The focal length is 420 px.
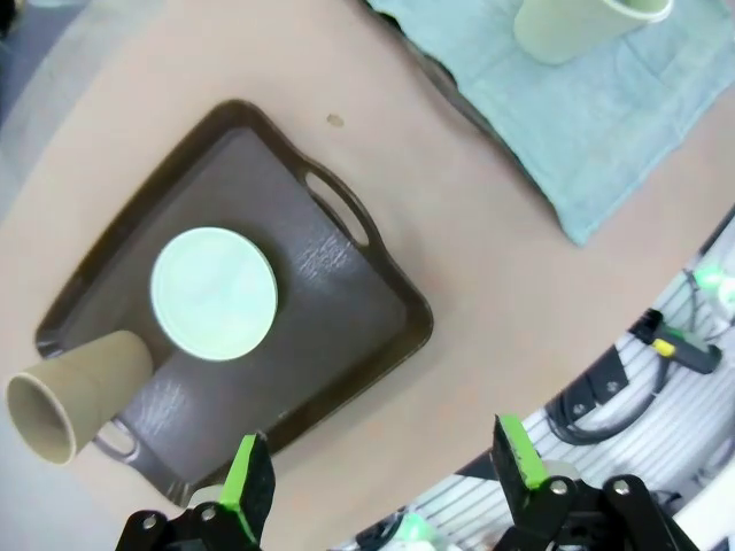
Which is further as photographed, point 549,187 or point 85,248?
point 85,248

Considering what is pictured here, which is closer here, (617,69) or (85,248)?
(617,69)

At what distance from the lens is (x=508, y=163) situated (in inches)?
14.25

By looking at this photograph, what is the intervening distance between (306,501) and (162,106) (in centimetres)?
46.2

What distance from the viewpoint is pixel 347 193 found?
13.36 inches

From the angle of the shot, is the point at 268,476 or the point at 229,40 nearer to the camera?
the point at 268,476

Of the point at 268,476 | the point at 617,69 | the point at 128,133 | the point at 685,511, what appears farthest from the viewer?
the point at 685,511

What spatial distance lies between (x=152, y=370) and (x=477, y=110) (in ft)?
1.384

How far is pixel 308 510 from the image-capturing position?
445mm

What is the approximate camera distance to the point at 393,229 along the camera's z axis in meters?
0.378

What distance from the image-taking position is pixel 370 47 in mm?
344

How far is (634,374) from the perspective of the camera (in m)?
0.549

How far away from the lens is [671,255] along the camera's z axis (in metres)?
0.372

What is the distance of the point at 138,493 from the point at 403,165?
0.523 meters

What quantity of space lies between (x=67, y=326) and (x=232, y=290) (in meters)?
0.255

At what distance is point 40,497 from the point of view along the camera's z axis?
475mm

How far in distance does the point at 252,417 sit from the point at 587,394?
46.6 centimetres

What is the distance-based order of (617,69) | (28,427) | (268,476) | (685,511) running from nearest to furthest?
(268,476), (28,427), (617,69), (685,511)

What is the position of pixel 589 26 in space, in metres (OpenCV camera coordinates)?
(0.158, -0.182, 0.226)

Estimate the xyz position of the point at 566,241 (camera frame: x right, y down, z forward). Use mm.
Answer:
(195, -41, 375)

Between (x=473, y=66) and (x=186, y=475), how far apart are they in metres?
0.544

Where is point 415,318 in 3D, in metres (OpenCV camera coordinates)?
(0.045, 0.032, 0.383)

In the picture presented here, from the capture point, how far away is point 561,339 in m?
0.394
